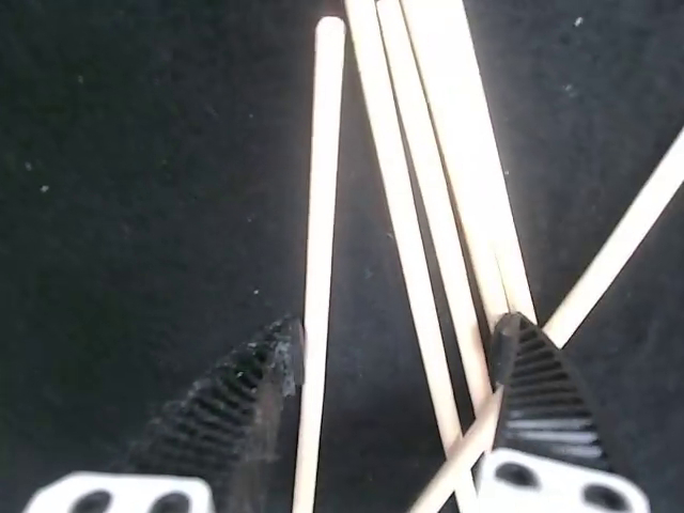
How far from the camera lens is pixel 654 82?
0.11 meters

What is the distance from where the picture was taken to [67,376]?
0.12 m

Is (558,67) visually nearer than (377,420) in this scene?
Yes

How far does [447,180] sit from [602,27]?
4.5 centimetres

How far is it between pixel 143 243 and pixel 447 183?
74 millimetres

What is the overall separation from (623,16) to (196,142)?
0.314ft

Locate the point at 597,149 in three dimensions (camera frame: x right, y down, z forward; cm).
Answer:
(5.7, -2.5, 11.3)

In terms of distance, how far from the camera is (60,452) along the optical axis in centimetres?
13.2

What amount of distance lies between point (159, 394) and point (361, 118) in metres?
0.09

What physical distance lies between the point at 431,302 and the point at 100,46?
0.10 metres

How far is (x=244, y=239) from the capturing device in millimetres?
114

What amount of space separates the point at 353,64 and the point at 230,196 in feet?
0.13

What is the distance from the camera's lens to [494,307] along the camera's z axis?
12.5 cm

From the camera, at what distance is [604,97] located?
109 mm

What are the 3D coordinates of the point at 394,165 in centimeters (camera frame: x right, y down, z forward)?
(1.0, -2.2, 11.3)

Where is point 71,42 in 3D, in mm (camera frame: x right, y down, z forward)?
(-58, -44, 99)

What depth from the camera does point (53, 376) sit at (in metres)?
0.12

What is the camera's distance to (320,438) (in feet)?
0.45

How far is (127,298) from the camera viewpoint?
118mm
